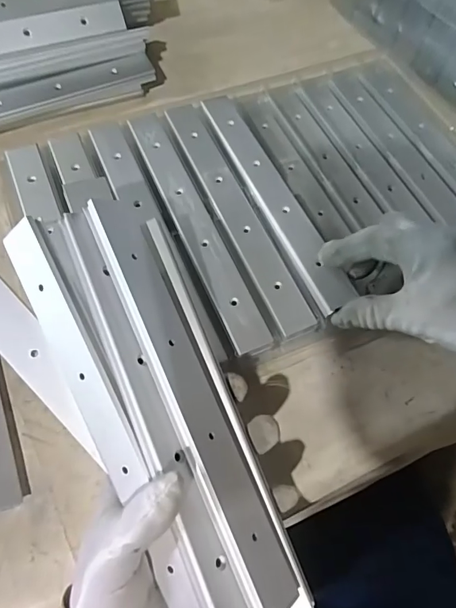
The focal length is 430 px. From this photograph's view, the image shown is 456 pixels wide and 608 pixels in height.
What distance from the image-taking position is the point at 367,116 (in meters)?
0.456

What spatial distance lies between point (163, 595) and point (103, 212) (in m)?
0.230

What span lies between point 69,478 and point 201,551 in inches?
4.98

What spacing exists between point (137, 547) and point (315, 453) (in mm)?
155

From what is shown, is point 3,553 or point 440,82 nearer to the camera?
point 3,553

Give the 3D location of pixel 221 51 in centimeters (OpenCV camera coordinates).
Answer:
(-0.7, -29.9, 51.4)

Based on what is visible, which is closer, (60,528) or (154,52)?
(60,528)

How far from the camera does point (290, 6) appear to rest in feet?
1.791

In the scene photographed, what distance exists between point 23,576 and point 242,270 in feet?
0.866

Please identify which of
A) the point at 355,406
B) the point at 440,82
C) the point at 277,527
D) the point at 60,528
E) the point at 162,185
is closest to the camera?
the point at 277,527

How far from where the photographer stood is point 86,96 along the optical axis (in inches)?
17.29

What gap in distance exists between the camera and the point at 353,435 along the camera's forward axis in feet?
1.106

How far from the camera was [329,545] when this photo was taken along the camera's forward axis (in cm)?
51.3

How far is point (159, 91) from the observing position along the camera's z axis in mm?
478

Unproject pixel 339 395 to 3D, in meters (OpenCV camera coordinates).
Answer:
(0.090, 0.074, 0.351)

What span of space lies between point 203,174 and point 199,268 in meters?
0.098

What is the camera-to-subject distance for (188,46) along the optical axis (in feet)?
1.674

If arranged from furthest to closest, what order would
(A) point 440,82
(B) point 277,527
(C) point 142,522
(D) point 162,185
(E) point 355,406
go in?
(A) point 440,82 > (D) point 162,185 > (E) point 355,406 > (B) point 277,527 > (C) point 142,522

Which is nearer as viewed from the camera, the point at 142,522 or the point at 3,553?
the point at 142,522

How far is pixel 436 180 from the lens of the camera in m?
0.424

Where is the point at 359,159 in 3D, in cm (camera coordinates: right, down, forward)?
(13.0, -14.3, 43.0)

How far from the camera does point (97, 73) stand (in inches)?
17.31

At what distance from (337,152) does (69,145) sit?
0.258 metres
